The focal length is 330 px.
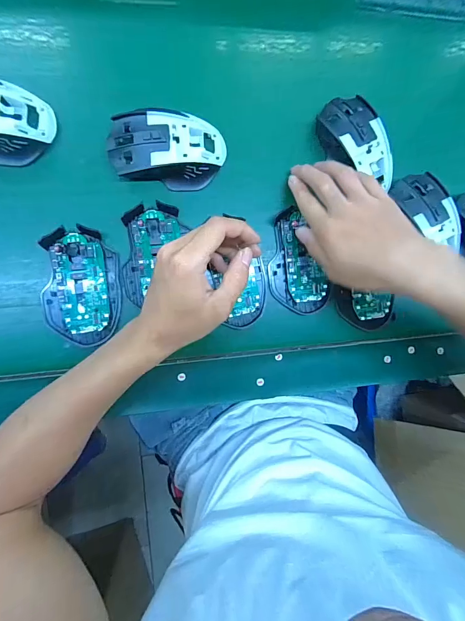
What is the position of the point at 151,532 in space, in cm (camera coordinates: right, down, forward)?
(-25.9, 70.8, 104.0)

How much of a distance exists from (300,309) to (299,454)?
0.599 feet

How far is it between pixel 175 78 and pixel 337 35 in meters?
0.190

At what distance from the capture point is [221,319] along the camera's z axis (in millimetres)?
265

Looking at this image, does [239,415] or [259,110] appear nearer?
[259,110]

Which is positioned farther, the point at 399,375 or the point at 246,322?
the point at 399,375

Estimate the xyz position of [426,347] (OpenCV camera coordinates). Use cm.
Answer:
(23.0, 4.4, 38.7)

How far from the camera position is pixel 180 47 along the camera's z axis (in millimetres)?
365

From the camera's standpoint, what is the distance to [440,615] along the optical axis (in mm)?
206

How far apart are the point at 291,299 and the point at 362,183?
0.441 ft

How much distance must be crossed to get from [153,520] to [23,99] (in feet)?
3.762

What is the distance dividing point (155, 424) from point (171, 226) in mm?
338

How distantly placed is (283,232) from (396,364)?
209mm

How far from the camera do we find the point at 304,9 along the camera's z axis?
1.193 ft

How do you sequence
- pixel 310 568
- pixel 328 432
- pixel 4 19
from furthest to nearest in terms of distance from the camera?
pixel 328 432
pixel 4 19
pixel 310 568

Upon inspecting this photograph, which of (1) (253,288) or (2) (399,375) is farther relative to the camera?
(2) (399,375)

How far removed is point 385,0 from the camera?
1.230 ft

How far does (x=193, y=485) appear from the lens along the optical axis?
17.65 inches

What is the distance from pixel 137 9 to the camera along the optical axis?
1.135 feet

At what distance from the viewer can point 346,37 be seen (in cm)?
37.0

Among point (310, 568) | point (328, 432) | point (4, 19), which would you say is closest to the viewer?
point (310, 568)

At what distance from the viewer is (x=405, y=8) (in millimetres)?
381

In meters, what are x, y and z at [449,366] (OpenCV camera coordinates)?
(0.260, 0.067, 0.392)
